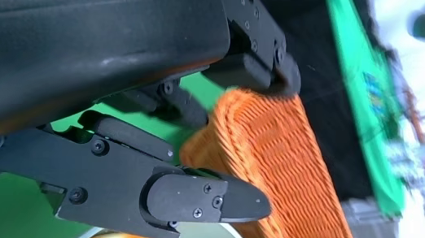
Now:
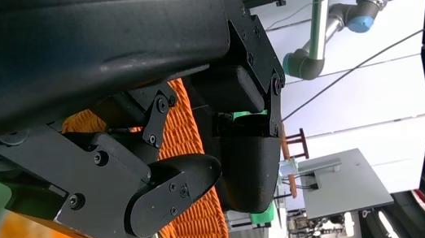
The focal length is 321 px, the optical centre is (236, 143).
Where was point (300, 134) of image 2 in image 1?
out of view
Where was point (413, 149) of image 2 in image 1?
out of view
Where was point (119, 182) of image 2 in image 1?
on the gripper
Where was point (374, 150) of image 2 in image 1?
out of view
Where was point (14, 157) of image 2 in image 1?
on the gripper
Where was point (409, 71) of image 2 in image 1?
out of view
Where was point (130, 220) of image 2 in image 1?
on the gripper
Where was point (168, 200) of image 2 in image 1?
on the gripper
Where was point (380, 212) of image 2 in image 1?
out of view
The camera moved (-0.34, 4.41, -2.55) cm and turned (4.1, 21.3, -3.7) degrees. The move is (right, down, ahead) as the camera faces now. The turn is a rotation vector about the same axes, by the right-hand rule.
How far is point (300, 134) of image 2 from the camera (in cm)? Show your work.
In image 1: out of view, so can't triangulate
Estimated depth ~ 125.7 cm
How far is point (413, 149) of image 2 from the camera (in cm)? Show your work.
In image 1: out of view, so can't triangulate
Estimated depth ~ 217.7 cm
